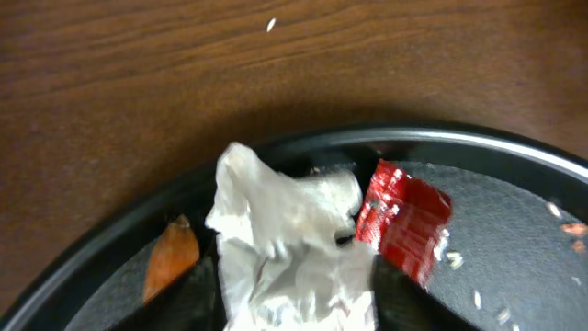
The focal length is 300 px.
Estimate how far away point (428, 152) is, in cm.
12.4
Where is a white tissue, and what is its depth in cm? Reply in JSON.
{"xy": [295, 279], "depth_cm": 10.9}
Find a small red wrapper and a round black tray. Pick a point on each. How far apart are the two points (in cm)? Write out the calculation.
Small red wrapper: at (402, 222), depth ≈ 12.0 cm
Round black tray: at (503, 174), depth ≈ 13.2 cm
Gap across the image ≈ 5.3 cm
Depth gap = 13.2 - 12.0 = 1.2 cm
Total distance = √(gap across the image² + depth gap²) = √(5.3² + 1.2²) = 5.4 cm
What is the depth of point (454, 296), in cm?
13.7
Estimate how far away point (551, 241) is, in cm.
13.9
